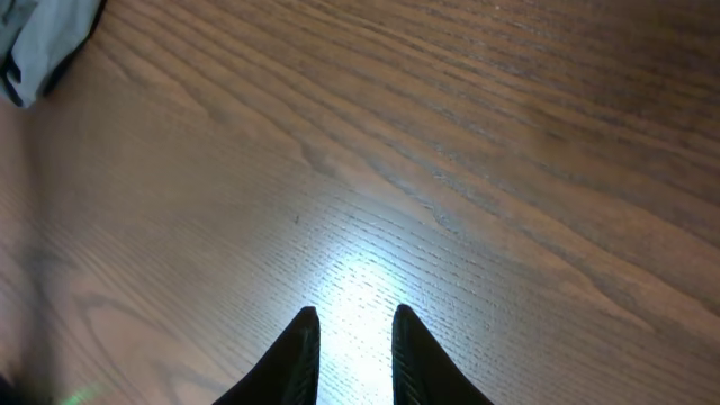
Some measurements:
Say how far the tool tip is from the fabric located at (46, 26).
(A) 340 millimetres (B) 546 millimetres
(A) 340 millimetres
